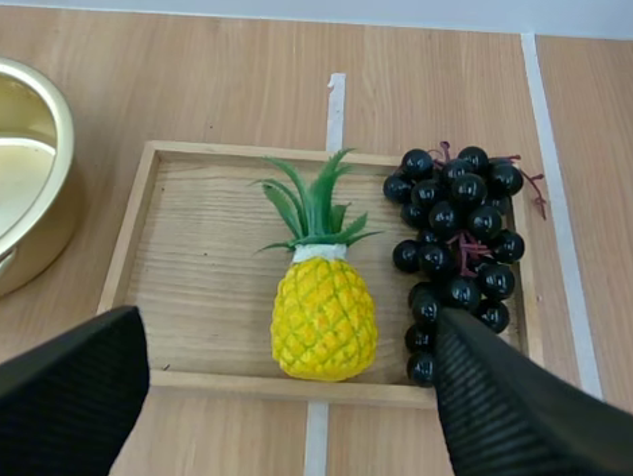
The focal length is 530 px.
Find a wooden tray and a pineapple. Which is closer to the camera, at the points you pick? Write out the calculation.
Wooden tray: at (186, 263), depth ≈ 33.6 cm
Pineapple: at (323, 318), depth ≈ 26.4 cm
Compare the depths: 26.4 < 33.6
Closer to the camera: pineapple
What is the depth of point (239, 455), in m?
0.291
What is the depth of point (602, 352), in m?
0.326
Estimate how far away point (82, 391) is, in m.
0.090
